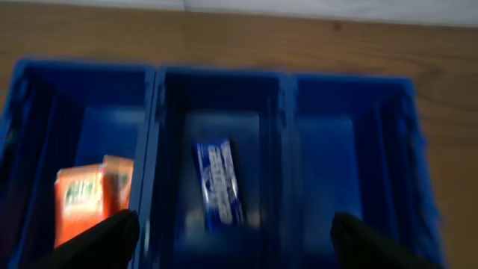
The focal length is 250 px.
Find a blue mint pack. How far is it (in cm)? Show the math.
Pixel: (222, 206)
Opposite edges: (211, 142), (226, 226)
Span in the image = sqrt((226 - 211)^2 + (226 - 142)^2) = 85 px
Real span ≈ 7.9 cm
Depth = focal length * real span / span in the image = 250 * 7.9 / 85 = 23.2 cm
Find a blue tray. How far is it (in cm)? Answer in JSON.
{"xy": [323, 130], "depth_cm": 26.3}
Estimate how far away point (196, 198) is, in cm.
23.4
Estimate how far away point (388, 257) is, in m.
0.065
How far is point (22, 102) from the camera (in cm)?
17.1
